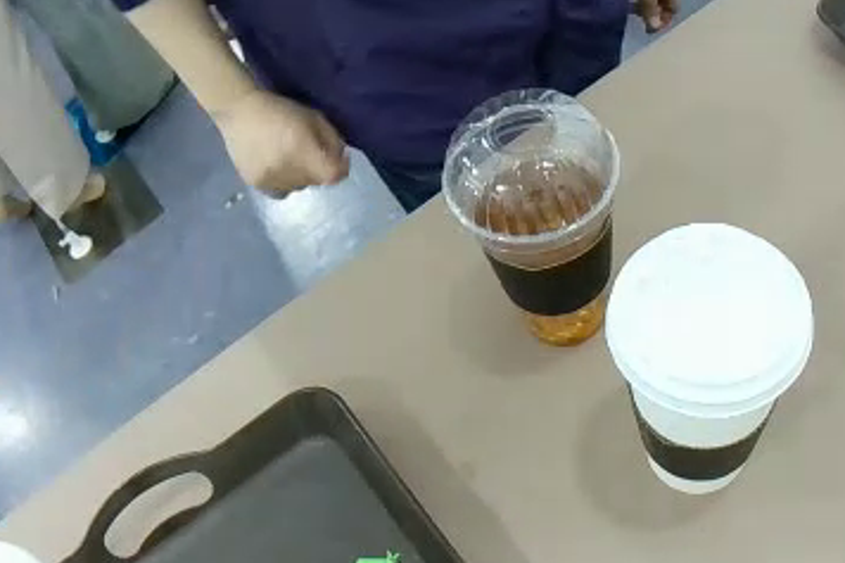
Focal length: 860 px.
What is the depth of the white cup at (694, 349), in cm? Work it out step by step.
True size ≈ 8.4 cm
Opposite edges: (610, 297), (778, 401)
Size in pixels = √((778 - 610)² + (401 - 297)²) = 198 px
Distance from the camera = focal length × true size / size in pixels = 860 × 8.4 / 198 = 36.5 cm
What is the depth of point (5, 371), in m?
1.80
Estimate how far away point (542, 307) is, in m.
0.49
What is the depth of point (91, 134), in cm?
203.5
